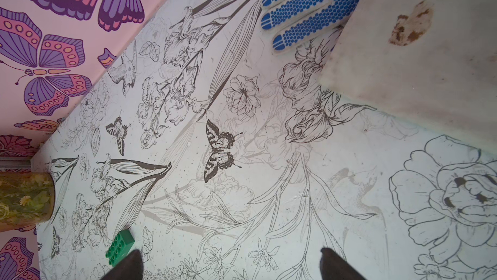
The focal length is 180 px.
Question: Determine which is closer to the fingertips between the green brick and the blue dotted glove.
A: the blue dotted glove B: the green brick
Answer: A

